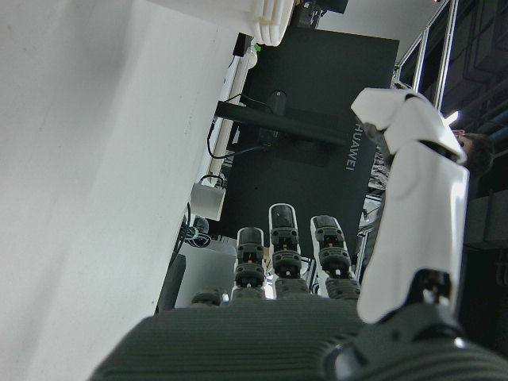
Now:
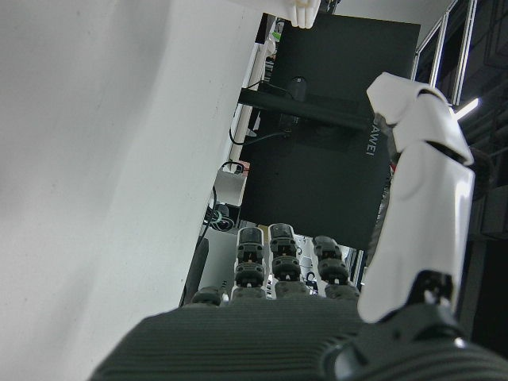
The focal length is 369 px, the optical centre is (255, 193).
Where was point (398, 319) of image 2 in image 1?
on the gripper
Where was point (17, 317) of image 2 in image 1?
out of view
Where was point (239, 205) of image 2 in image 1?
[217, 219]
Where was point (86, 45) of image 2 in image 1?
[22, 63]
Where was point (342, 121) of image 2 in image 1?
[322, 135]
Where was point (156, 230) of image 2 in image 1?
[120, 255]
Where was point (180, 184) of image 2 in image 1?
[148, 204]
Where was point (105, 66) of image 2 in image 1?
[49, 84]
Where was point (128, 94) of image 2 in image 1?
[79, 113]
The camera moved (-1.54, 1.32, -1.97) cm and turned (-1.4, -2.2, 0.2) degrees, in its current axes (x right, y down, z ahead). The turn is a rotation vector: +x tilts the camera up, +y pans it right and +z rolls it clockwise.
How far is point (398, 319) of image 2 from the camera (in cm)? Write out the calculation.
Same point in image 1: it moves with the camera, so can't triangulate
Depth by eye ≈ 7.5 cm
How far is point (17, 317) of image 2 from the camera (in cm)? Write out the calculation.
Same point in image 1: out of view, so can't triangulate
Depth by eye ≈ 20.9 cm
